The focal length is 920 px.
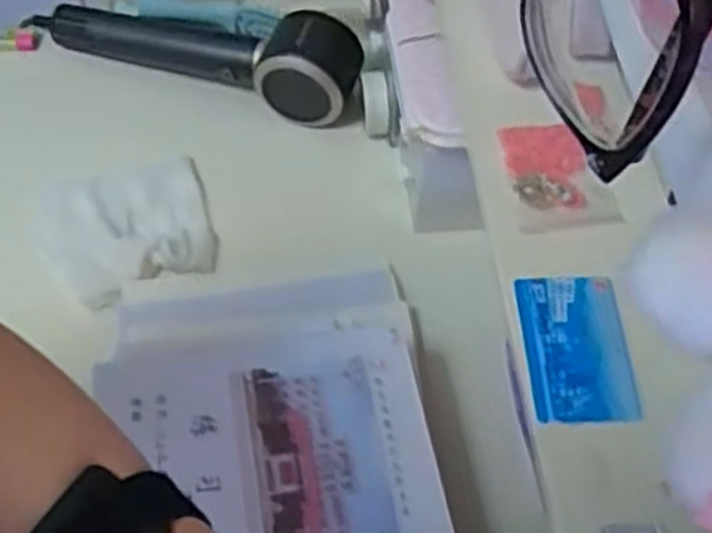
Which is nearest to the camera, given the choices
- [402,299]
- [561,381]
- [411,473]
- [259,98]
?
[561,381]

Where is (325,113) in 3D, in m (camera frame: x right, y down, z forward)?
(-0.024, -0.122, 0.736)

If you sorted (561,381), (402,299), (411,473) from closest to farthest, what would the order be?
(561,381), (411,473), (402,299)

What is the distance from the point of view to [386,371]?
0.561 metres

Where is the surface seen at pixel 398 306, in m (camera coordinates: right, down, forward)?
(0.030, 0.028, 0.655)

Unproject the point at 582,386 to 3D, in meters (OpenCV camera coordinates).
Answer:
(0.116, 0.062, 0.477)

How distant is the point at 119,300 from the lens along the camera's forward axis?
2.152 feet

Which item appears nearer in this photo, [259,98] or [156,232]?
[156,232]

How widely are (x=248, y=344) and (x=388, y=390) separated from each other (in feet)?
0.306

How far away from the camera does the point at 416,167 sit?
698mm

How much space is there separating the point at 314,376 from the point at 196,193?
216 millimetres

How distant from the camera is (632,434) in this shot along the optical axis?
462 mm

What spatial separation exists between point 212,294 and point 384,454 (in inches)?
7.72

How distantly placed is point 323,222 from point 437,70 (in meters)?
0.155

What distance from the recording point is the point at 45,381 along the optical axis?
325 millimetres

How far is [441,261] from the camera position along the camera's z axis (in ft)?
2.271

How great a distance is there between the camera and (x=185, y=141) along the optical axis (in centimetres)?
75.6

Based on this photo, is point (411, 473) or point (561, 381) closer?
point (561, 381)

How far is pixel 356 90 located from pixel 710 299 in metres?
0.584

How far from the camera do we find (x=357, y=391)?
1.812ft

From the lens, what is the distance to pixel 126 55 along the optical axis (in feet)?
2.542

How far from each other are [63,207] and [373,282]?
0.807ft
